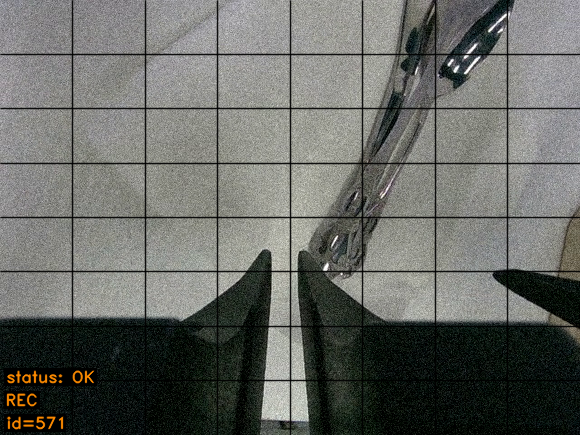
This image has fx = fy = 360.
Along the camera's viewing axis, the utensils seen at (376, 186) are 20 cm out.
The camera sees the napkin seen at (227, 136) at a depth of 16 cm.
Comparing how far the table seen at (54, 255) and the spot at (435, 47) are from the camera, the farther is the spot at (435, 47).
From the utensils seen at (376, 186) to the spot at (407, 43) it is 7 cm.
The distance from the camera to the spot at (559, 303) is 14 cm.
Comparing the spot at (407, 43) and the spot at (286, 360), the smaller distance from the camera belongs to the spot at (407, 43).
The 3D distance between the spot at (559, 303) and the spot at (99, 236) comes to 19 cm.
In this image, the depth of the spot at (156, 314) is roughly 17 cm.
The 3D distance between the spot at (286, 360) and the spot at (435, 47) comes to 19 cm.
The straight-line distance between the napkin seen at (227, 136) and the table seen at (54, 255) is 9 cm.
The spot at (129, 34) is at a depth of 13 cm.
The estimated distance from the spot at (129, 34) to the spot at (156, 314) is 12 cm.
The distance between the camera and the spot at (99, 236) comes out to 15 cm.
